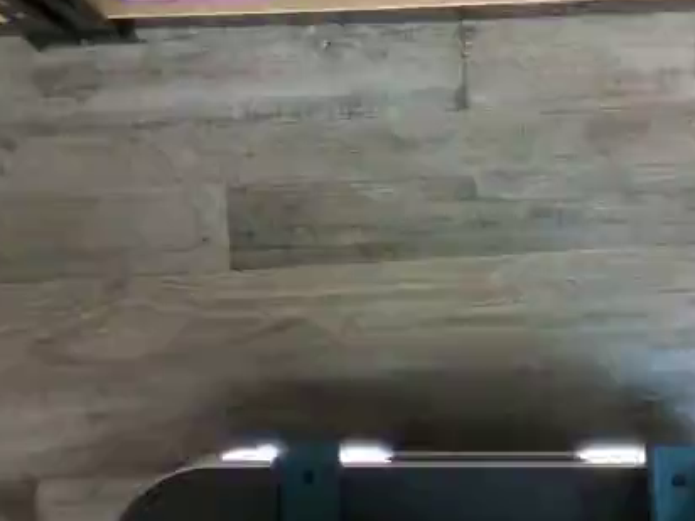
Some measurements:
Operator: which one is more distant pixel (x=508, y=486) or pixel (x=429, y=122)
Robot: Pixel (x=429, y=122).
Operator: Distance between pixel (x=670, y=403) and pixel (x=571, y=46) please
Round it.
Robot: ~36 centimetres.
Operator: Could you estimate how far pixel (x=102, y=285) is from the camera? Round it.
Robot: ~102 centimetres.
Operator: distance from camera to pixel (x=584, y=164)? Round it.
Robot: ~98 centimetres.
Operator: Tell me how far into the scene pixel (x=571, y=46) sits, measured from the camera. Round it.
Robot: ~99 centimetres.
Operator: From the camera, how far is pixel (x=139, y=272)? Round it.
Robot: ~102 centimetres.
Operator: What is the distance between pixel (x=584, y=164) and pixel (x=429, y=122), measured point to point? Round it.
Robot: ~16 centimetres.
